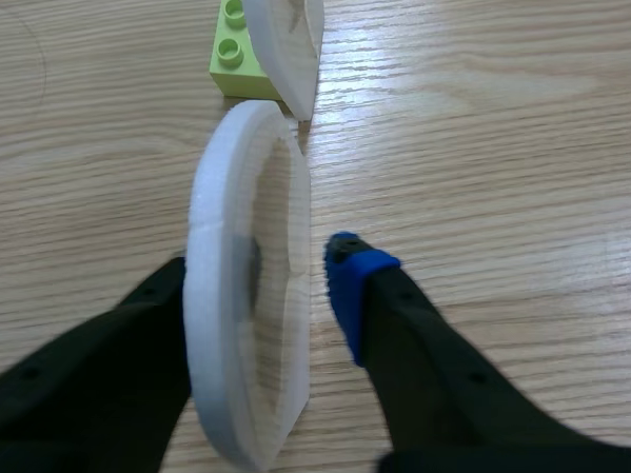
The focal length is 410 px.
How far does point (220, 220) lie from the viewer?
85 millimetres

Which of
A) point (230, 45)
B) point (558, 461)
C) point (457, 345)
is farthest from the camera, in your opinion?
point (230, 45)

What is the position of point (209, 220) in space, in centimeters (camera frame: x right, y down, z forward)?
(-2.2, -0.3, 8.5)

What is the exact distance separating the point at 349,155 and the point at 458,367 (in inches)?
4.79

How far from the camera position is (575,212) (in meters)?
0.169

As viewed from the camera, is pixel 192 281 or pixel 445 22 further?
pixel 445 22

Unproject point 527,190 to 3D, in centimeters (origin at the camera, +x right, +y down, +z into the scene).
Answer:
(9.0, -2.0, 17.1)

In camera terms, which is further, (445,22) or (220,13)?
(445,22)

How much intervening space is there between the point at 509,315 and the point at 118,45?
0.674 feet

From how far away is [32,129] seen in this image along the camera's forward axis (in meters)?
0.182

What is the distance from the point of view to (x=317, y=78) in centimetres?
18.0

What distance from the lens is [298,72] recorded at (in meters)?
0.146

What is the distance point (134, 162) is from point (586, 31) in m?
0.209

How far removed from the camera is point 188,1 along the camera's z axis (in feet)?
0.615

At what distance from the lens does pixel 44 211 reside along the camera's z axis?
0.177 metres

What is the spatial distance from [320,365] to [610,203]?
0.456 feet

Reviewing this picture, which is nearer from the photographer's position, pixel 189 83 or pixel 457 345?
pixel 457 345

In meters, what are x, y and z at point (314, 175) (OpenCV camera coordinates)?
(0.000, -0.026, 0.174)

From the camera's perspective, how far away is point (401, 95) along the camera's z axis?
0.584 feet

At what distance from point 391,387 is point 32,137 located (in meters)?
0.184

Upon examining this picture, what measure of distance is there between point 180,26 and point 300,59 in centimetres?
7.4

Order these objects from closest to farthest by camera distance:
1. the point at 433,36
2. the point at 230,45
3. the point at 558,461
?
the point at 558,461, the point at 230,45, the point at 433,36

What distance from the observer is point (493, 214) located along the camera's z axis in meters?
0.170
